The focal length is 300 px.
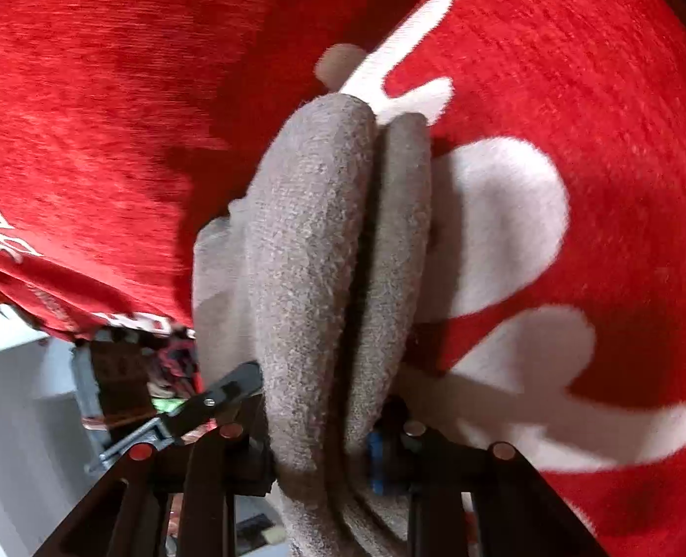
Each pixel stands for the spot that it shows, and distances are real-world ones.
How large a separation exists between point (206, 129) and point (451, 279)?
0.143 m

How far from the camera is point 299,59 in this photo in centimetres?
11.7

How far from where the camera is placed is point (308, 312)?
74 millimetres

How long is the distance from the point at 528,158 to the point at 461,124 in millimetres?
29

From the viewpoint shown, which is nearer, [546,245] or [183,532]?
[183,532]

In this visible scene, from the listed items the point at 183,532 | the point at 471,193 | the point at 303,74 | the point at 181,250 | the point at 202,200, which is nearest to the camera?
the point at 183,532

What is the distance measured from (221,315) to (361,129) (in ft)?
0.494

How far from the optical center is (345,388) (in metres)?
0.085

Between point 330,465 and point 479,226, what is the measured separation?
93 millimetres

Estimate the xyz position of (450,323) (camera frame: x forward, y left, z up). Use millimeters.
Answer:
(106, -40, -16)

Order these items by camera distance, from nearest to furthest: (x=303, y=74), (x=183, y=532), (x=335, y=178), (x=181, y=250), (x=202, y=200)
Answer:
(x=183, y=532)
(x=335, y=178)
(x=303, y=74)
(x=202, y=200)
(x=181, y=250)

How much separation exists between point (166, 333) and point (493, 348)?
781 mm

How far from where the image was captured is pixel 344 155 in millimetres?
75

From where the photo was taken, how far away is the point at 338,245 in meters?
0.075

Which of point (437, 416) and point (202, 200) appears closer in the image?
point (437, 416)

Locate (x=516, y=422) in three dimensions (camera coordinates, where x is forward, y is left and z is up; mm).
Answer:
(85, -62, -49)

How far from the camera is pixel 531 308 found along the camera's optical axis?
0.274 feet

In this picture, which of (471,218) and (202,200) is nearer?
(471,218)

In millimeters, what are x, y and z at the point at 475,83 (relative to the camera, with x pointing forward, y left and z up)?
(88, -50, 72)

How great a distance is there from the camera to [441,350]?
109mm

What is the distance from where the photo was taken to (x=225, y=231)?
19.0 centimetres

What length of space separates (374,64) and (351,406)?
0.149 m

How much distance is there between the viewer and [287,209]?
0.251ft
